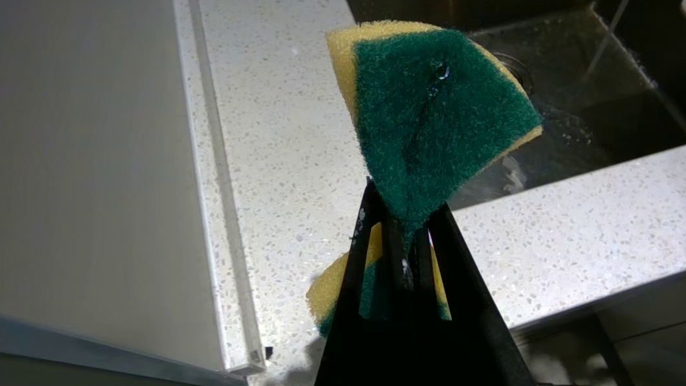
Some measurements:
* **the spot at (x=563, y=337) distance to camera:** 964 millimetres
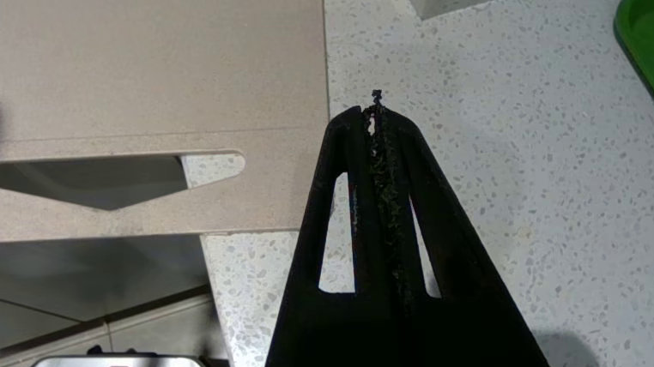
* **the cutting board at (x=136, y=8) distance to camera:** 356 millimetres
